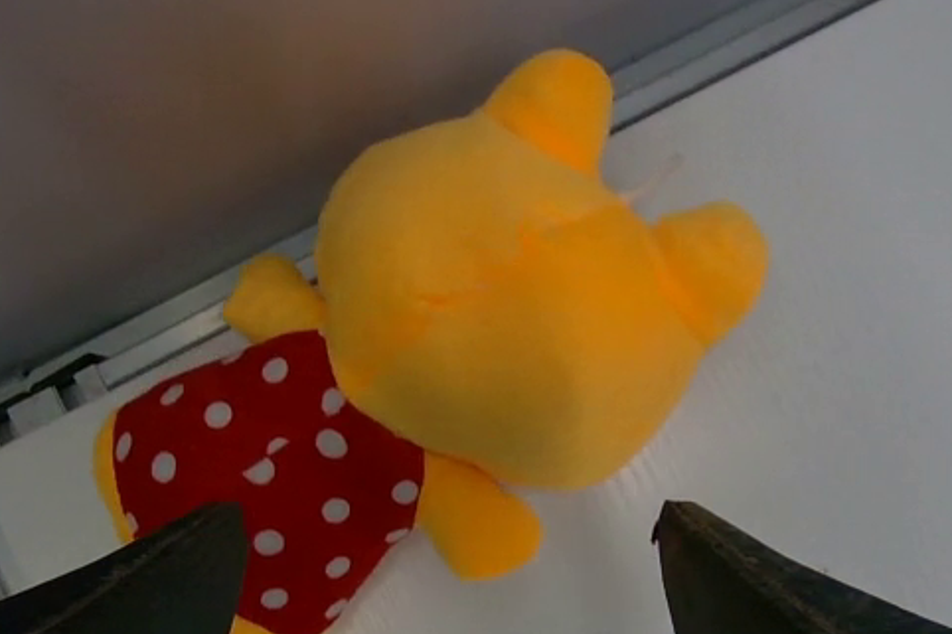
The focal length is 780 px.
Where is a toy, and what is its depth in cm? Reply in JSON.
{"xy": [500, 332], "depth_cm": 19.0}
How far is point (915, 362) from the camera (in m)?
0.27
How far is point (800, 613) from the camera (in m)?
0.09
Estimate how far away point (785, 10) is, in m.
0.29
